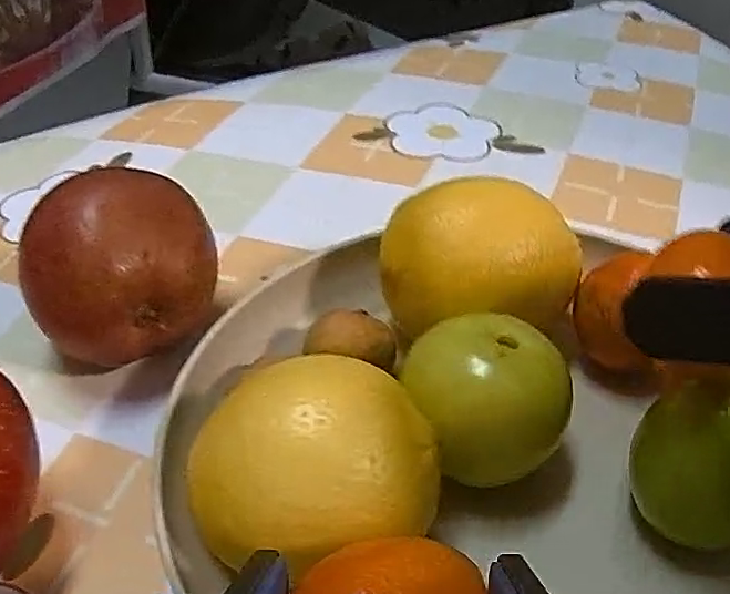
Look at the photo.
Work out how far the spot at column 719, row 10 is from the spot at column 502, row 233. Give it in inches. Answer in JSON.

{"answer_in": 49.0}

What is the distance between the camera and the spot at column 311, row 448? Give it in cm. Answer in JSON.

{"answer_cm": 17.9}

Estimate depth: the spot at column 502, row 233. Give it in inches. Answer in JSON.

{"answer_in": 9.4}

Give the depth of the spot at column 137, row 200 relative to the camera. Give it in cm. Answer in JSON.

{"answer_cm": 24.9}

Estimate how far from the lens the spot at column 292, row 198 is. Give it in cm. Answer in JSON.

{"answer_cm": 34.7}

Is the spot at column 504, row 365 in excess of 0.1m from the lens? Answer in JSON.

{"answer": true}

